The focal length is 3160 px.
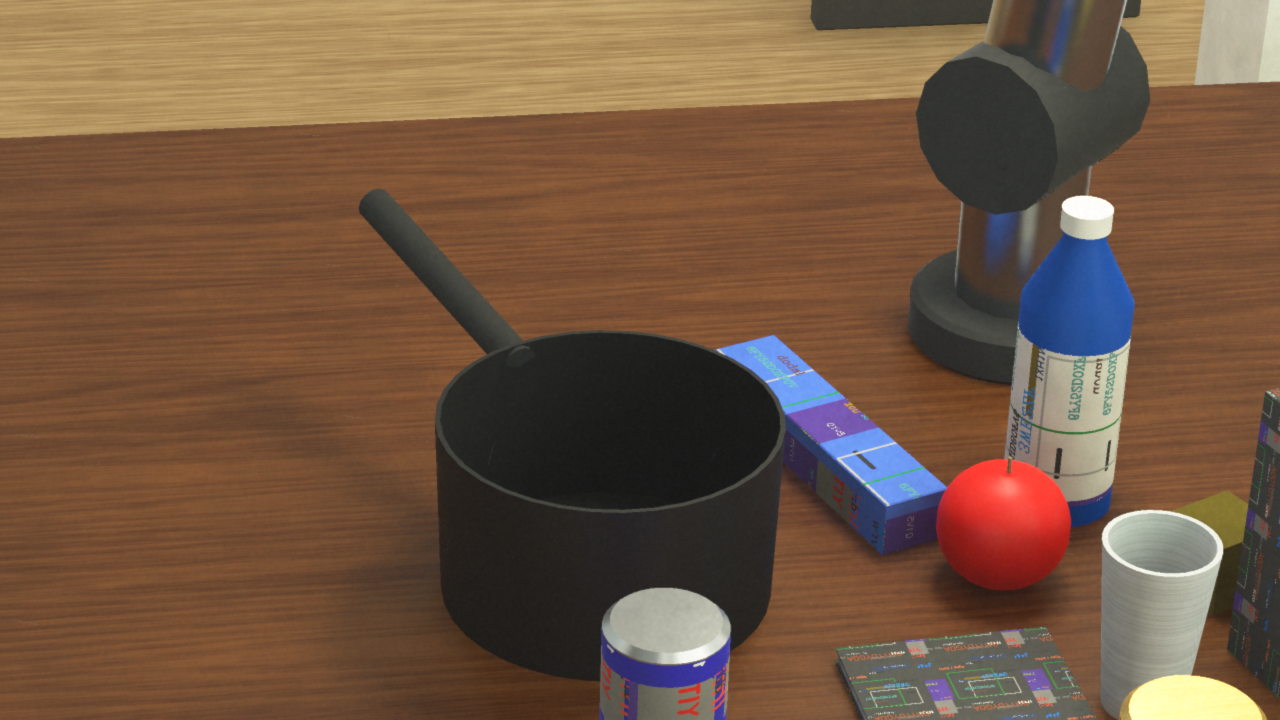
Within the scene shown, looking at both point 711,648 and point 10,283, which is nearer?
point 711,648

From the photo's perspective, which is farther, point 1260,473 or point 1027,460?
point 1027,460

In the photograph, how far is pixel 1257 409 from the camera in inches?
80.75

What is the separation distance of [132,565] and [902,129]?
2.588ft

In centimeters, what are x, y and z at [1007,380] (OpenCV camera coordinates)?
(24.0, 1.3, 206.3)

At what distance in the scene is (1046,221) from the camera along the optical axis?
2.038 meters

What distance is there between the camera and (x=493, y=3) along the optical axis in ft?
13.584

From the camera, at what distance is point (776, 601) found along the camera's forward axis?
1846 millimetres

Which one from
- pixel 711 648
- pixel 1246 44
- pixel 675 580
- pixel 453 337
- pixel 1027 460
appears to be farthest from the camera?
pixel 1246 44

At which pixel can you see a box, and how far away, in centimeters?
(845,452), 192.3 centimeters

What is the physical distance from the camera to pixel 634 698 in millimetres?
1603

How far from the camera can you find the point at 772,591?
1.855m

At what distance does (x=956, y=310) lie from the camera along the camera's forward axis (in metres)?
2.082

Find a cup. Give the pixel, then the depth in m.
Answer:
[1153,598], 1.698 m

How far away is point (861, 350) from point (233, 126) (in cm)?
183.7

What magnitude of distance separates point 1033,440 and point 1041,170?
7.37 inches

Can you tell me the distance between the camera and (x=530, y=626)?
176.4cm

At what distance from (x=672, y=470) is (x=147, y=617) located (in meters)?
0.330

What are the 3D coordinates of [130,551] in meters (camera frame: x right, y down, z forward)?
(-0.302, 0.114, 1.873)
